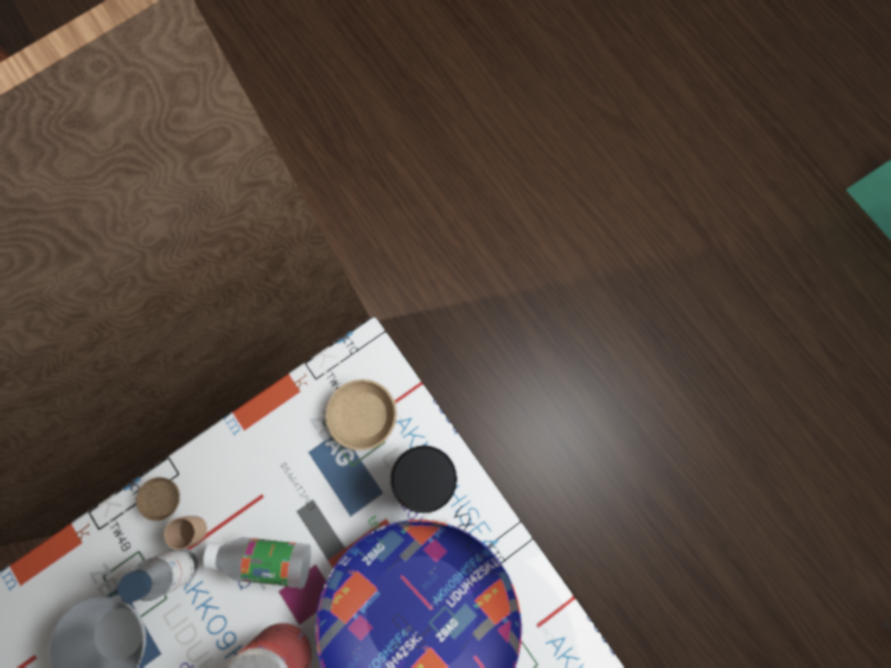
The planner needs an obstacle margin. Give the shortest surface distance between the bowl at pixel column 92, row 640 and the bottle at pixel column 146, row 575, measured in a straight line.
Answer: About 2.5 cm.
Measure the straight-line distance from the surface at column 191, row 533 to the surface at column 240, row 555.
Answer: About 9.0 cm.
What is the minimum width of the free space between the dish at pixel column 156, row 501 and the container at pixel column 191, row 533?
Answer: About 1.1 cm.
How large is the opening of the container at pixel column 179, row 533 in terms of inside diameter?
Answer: About 3.5 cm.
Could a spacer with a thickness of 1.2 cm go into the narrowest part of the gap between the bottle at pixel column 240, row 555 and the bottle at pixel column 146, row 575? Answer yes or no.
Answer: Yes.
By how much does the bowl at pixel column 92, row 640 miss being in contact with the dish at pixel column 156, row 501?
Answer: About 9.0 cm.
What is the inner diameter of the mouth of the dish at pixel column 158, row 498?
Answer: About 5.0 cm.
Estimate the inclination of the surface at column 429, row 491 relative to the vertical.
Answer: About 90°.
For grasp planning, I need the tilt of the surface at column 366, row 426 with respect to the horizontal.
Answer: About 0°.
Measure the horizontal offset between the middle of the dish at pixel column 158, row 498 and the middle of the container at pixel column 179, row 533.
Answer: About 5.6 cm.
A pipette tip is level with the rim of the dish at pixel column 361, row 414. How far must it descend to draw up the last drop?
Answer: About 2.3 cm.
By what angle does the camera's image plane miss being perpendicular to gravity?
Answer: About 11°.
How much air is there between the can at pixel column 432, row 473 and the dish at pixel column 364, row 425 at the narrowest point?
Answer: About 2.9 cm.
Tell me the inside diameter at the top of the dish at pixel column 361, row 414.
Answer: About 8.2 cm.
